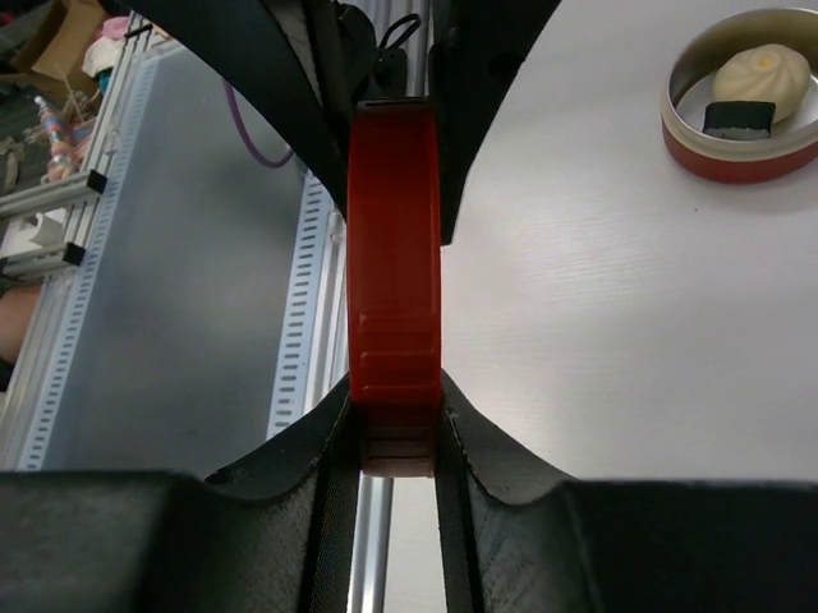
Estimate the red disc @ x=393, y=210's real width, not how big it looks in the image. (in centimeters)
1.9 centimeters

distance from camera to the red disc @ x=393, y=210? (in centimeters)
10.6 centimeters

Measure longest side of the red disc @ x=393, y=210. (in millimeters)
93 millimeters

